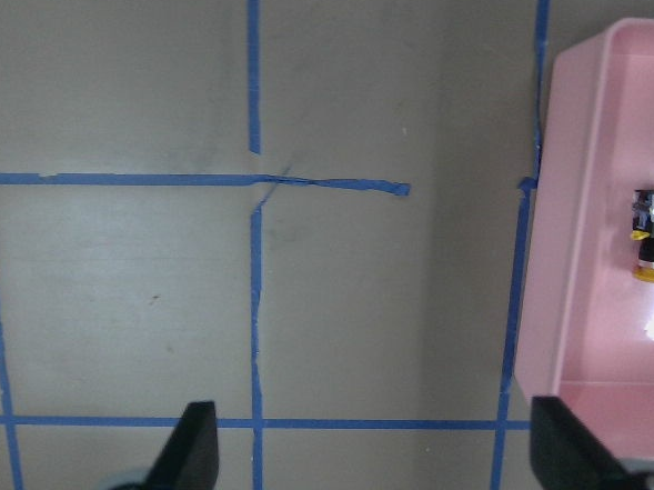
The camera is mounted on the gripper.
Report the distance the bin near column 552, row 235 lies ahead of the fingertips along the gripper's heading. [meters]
Close to 0.256 meters.
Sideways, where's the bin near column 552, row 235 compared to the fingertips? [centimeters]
It's 16.1 centimeters right.
